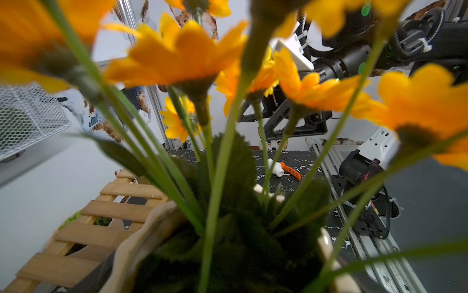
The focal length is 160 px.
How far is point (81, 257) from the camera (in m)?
0.157
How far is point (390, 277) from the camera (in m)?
0.336
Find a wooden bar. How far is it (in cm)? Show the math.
Position in the image: (95, 235)
Edges: (92, 245), (95, 225)
Span in pixels = √((95 − 92)² + (245 − 225)²) = 20 px
True span ≈ 2.0 cm
Distance from the camera = focal length × true span ÷ span in pixels = 160 × 2.0 ÷ 20 = 16.0 cm
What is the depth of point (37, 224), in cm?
38.6
